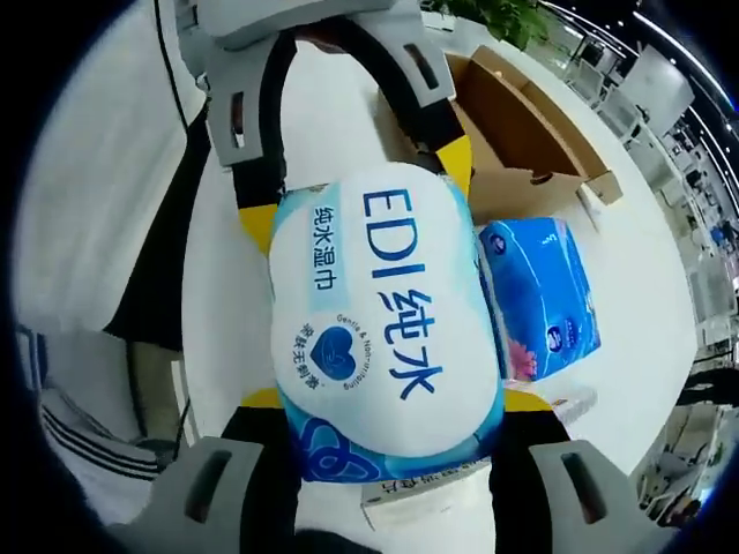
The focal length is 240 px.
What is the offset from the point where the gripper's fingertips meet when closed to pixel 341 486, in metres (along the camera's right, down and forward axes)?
(-0.053, 0.127, 0.028)

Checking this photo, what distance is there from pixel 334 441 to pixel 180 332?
0.23 metres

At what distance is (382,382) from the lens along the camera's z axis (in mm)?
68

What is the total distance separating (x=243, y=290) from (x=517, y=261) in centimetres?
24.3

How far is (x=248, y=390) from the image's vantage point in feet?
0.58

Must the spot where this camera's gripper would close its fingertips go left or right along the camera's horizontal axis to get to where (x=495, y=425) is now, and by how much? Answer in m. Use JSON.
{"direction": "right", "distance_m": 0.026}

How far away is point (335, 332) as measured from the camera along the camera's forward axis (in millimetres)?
72

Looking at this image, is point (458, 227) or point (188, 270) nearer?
point (458, 227)

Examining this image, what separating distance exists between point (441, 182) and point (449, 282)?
43 mm

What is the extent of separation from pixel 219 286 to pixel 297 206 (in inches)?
7.00

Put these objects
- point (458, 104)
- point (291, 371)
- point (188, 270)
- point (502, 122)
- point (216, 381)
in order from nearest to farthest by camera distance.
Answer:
point (291, 371) → point (216, 381) → point (188, 270) → point (502, 122) → point (458, 104)

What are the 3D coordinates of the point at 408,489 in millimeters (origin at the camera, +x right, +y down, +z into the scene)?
(14, 141, 119)

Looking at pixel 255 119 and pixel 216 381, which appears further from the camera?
pixel 216 381

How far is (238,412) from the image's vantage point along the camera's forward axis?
0.07m

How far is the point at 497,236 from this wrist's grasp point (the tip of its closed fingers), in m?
0.13

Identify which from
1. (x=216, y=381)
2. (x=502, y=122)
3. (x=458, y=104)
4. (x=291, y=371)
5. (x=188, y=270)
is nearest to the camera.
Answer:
(x=291, y=371)

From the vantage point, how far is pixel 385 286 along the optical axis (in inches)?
3.01

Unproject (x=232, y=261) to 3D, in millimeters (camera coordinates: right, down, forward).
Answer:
(-158, -20, 212)

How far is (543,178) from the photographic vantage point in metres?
0.18

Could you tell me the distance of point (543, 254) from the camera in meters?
0.17

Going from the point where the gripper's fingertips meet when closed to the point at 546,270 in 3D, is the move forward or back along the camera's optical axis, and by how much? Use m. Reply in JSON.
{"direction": "forward", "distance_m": 0.038}

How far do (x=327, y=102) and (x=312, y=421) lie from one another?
0.42 meters

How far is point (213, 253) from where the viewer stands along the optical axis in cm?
21.2

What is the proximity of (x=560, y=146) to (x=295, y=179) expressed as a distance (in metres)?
0.31

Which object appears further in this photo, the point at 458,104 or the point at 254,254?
the point at 458,104

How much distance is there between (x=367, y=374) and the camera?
69 millimetres

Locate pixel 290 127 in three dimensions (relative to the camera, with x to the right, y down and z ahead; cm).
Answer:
(-14.0, -22.1, 27.9)
